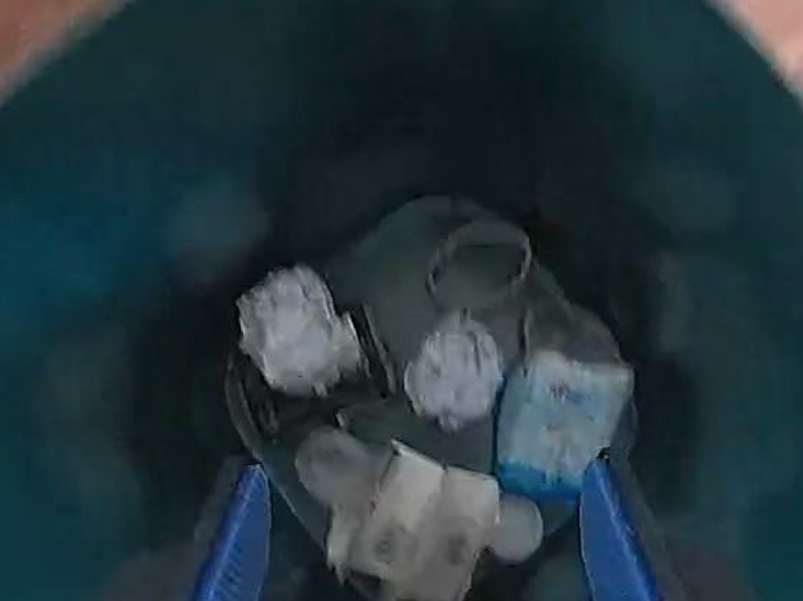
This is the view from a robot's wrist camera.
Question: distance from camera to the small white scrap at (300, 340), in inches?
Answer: Depth: 16in.

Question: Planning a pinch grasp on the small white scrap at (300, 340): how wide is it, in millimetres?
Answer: It measures about 46mm.

